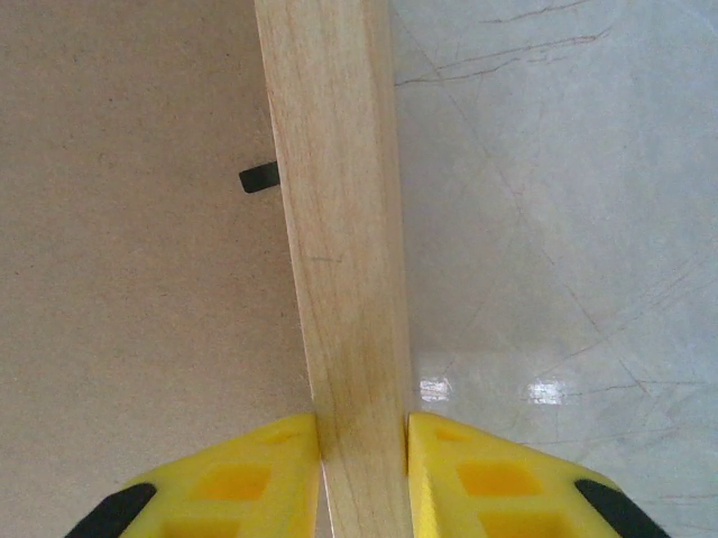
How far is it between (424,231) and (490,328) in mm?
28

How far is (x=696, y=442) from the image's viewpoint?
104mm

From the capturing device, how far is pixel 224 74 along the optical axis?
96 millimetres

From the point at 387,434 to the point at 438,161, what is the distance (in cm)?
5.7

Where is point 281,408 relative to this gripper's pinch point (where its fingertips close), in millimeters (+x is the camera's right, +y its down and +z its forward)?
(-22, 4, 30)

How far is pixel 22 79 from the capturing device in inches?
4.13

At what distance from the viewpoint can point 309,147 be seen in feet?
0.250

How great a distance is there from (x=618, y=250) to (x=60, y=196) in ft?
0.444

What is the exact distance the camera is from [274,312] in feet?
0.372

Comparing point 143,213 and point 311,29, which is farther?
point 143,213

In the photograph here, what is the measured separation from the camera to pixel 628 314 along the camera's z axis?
3.81 inches

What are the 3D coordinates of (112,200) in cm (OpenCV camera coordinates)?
(-6.1, -1.8, 11.1)

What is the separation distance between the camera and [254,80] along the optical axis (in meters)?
0.095

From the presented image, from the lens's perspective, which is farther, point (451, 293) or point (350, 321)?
point (451, 293)

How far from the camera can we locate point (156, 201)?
0.109m

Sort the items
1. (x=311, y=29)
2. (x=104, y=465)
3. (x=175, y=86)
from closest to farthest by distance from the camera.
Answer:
(x=311, y=29) → (x=175, y=86) → (x=104, y=465)

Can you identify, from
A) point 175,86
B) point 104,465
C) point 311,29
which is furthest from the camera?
point 104,465

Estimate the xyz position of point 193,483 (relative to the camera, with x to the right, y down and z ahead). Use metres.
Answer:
(-0.024, 0.032, 0.065)

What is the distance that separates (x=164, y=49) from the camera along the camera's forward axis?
97 mm

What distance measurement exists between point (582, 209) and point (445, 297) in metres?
0.035

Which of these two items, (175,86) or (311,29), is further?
(175,86)

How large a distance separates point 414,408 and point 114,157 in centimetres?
9.8

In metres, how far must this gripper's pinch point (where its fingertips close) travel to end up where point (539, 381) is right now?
0.046

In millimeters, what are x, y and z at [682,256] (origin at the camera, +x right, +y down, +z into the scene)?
(68, -3, 91)

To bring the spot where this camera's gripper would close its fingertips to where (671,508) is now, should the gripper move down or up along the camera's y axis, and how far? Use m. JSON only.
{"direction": "down", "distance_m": 0.025}

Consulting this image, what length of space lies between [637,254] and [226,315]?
0.322 feet

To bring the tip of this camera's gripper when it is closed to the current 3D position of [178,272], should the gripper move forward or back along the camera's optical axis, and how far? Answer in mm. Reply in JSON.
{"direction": "forward", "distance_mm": 22}
